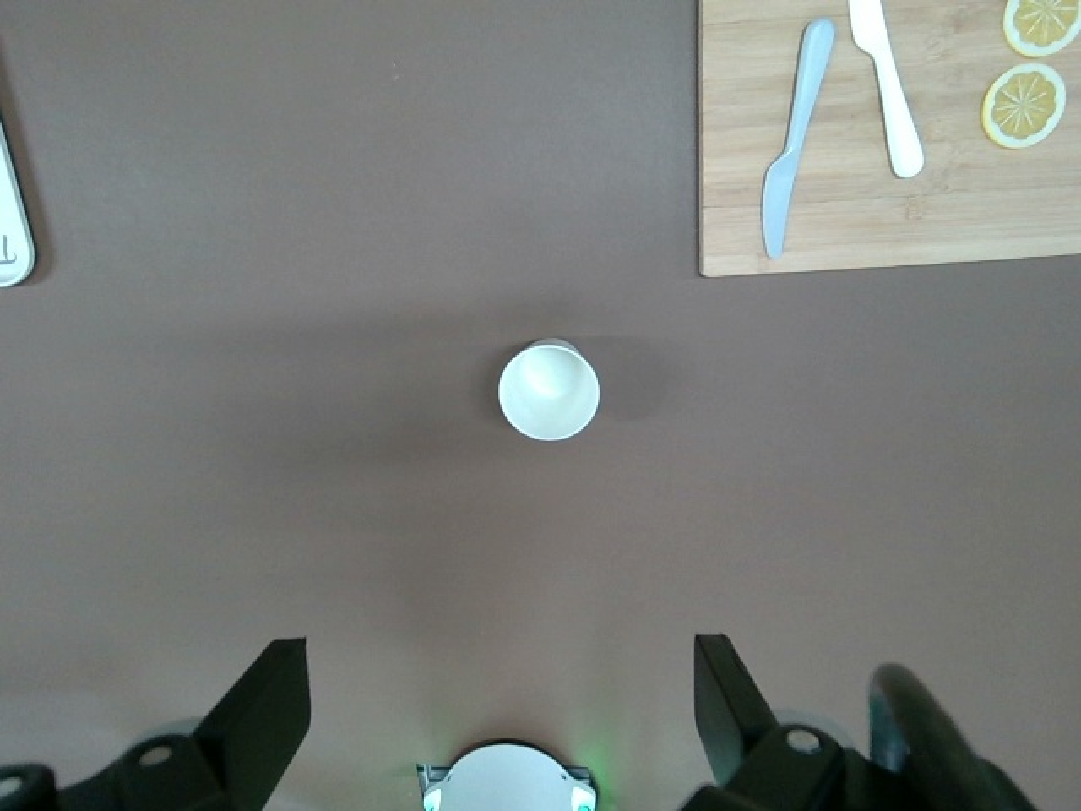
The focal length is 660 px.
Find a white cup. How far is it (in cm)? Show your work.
Pixel: (549, 387)
Opposite edges: (510, 423), (587, 362)
Size in pixels = √((587 − 510)² + (423 − 362)²) = 98 px
Real size ≈ 8.2 cm
Distance from the camera = focal length × real size / size in pixels = 660 × 8.2 / 98 = 55.2 cm
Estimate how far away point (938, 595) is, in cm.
62.5
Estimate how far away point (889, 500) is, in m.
0.599
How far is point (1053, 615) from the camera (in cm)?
62.6
